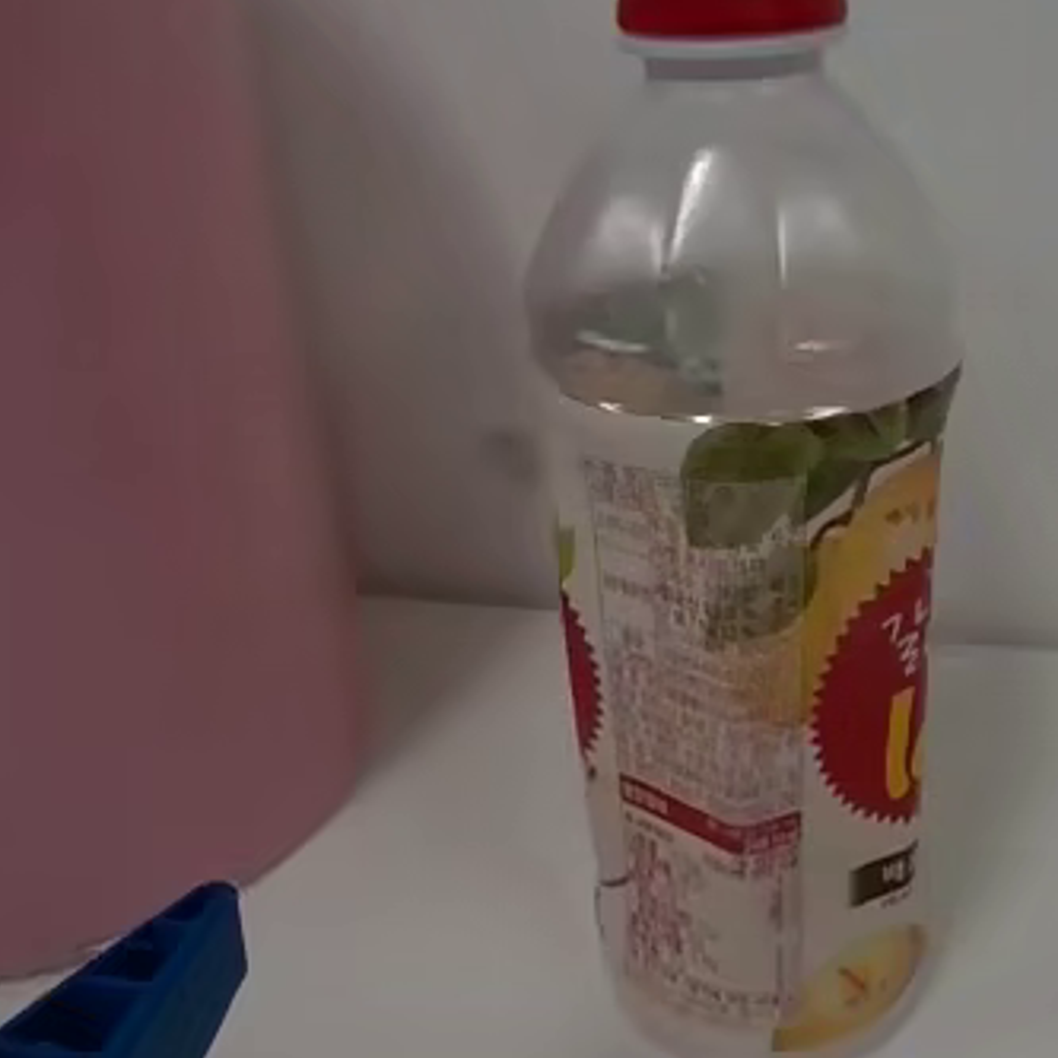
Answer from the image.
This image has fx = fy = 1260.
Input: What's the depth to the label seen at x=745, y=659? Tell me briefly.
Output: 0.188 m, roughly.
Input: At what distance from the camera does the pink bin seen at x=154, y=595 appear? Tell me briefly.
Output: Roughly 0.250 m.
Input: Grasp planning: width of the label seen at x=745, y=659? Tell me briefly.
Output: Probably around 0.060 m.
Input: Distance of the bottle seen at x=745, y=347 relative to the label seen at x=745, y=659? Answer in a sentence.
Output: They're about 0.047 m apart.
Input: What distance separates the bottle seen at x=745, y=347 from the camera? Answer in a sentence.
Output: It's 0.170 m away.
